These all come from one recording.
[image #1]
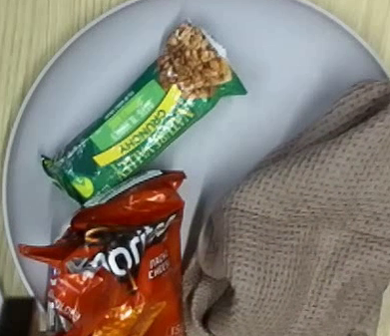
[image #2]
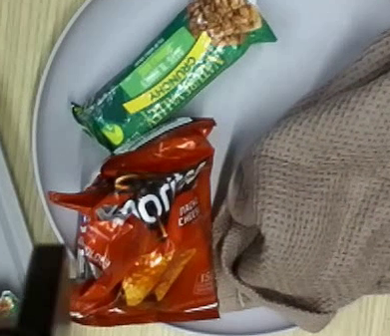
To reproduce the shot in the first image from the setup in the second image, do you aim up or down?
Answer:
up
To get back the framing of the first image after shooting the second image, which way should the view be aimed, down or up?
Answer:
up
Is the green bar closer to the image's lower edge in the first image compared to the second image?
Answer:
yes
